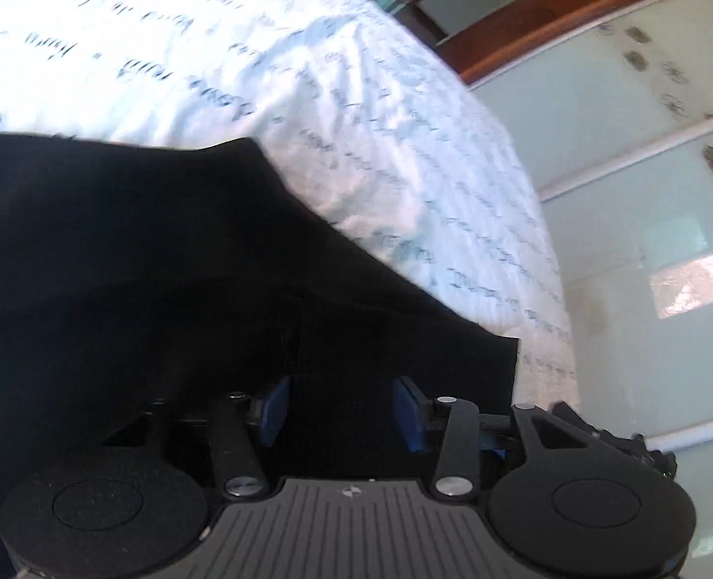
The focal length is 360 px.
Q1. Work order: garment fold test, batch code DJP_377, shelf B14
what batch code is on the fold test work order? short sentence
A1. The batch code is DJP_377.

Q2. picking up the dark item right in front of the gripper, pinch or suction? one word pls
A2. Pinch

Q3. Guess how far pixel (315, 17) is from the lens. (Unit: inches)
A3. 11.4 in

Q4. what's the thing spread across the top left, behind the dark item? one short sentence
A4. It's a white cloth with blue, writing-like marks.

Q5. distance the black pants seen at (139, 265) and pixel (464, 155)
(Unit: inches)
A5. 16.3 in

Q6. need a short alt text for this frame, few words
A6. Gripper over black fabric on printed cloth

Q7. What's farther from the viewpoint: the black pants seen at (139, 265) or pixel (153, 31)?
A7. pixel (153, 31)

